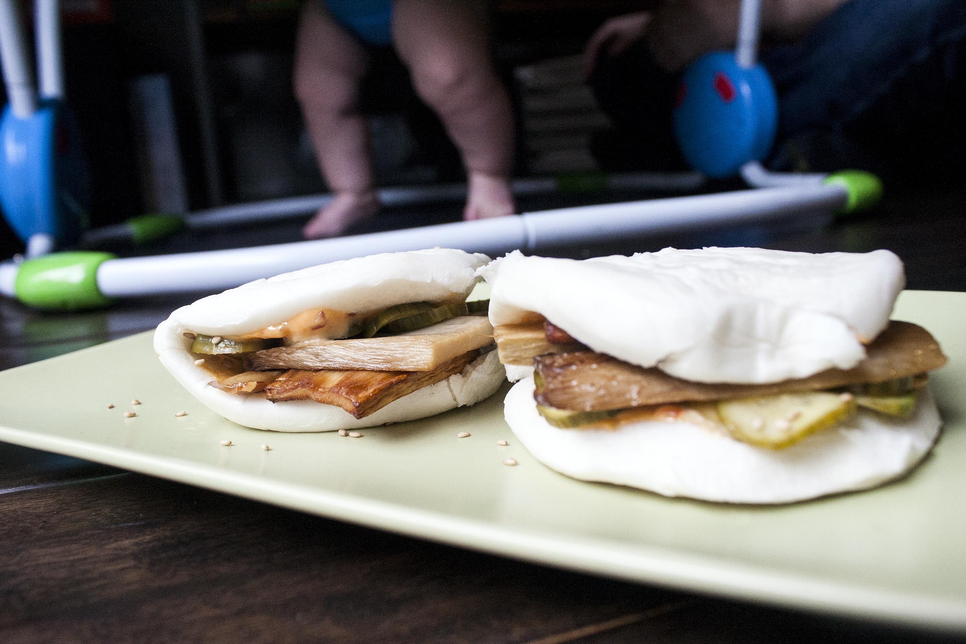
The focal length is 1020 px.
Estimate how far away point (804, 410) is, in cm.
22.6
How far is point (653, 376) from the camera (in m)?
0.235
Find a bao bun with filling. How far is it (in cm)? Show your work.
Location: (716, 349)
Edges: (492, 322), (932, 403)
Span in the image = sqrt((932 - 492)^2 + (403 - 322)^2) = 447 px
True span ≈ 10.2 cm
Depth = focal length * true span / span in the image = 1020 * 10.2 / 447 = 23.3 cm
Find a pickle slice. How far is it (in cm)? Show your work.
Location: (783, 416)
Edges: (723, 424), (855, 407)
Span in the image = sqrt((855 - 723)^2 + (424 - 407)^2) = 133 px
True span ≈ 2.9 cm
Depth = focal length * true span / span in the image = 1020 * 2.9 / 133 = 22.2 cm
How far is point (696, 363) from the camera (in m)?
0.225
